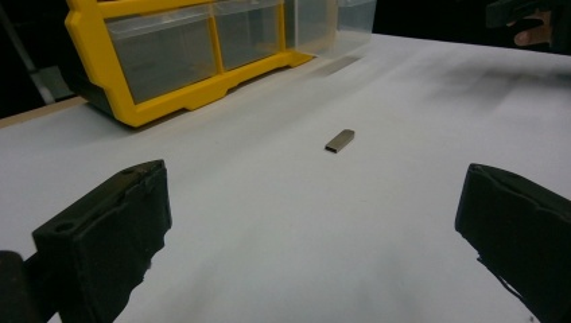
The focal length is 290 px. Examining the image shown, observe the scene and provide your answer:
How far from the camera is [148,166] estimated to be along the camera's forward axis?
84mm

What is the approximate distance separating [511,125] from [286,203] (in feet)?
0.800

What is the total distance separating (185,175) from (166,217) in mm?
162

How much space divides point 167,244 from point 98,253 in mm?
133

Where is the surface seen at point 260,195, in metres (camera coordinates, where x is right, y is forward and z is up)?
(-0.019, 0.219, -0.025)

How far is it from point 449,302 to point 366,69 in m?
0.362

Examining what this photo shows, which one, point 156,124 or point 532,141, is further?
point 156,124

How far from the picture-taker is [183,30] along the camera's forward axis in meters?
0.314

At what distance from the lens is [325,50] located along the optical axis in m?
0.408

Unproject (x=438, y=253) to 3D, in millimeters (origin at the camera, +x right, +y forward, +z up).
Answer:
(90, 171, -54)

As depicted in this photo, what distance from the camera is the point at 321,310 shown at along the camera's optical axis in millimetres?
147

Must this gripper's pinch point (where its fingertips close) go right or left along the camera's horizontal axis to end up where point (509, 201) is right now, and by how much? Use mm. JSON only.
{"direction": "right", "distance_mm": 46}

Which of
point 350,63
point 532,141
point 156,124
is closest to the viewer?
point 532,141

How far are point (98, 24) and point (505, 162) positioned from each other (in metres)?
0.360

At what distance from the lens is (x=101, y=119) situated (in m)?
0.339

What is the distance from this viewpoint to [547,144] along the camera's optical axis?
0.848 ft

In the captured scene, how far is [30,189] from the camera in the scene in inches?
9.35

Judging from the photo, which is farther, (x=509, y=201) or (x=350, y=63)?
(x=350, y=63)

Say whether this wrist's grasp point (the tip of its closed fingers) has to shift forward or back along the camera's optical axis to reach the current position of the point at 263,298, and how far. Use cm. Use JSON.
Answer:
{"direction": "forward", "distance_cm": 4.0}

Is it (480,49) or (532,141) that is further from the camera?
(480,49)

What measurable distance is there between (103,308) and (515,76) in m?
0.502

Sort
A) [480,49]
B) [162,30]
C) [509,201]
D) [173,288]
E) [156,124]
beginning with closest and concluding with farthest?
[509,201] → [173,288] → [162,30] → [156,124] → [480,49]

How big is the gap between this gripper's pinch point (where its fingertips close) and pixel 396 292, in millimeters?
88

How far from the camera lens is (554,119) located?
29.4 centimetres

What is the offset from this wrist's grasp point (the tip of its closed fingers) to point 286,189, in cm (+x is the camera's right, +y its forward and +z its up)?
(-0.9, 11.1, -1.3)

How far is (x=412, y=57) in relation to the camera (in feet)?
1.560

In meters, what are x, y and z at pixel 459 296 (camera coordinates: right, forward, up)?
(0.090, 0.150, -0.070)
